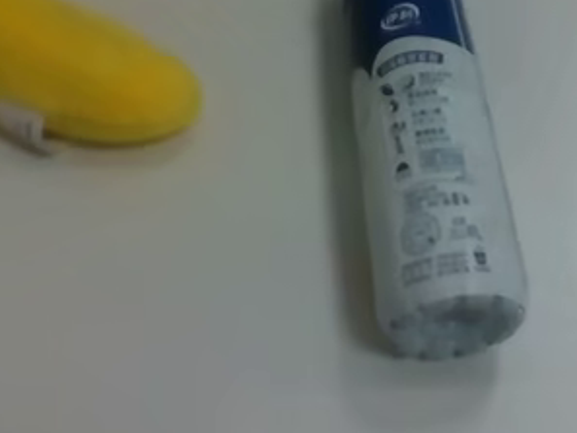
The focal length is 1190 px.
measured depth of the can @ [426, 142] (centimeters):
38.0
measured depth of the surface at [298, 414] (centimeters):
38.3
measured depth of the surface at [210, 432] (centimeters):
38.0
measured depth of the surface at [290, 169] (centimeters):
43.3
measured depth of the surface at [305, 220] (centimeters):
42.2
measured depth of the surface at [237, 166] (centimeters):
43.4
